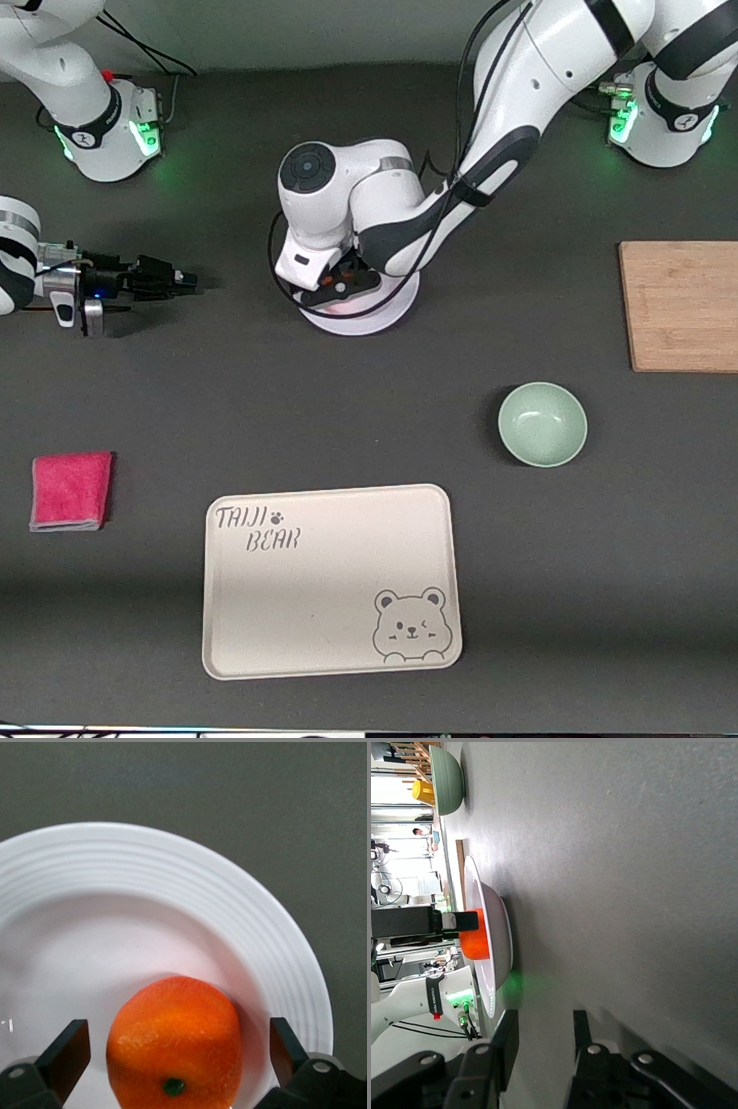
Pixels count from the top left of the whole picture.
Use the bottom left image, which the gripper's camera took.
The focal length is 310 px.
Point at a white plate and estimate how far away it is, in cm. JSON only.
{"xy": [143, 870], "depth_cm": 14.5}
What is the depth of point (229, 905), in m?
0.147
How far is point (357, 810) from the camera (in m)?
0.159
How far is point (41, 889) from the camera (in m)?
0.147
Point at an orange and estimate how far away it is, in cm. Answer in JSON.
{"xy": [175, 1042], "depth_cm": 13.1}
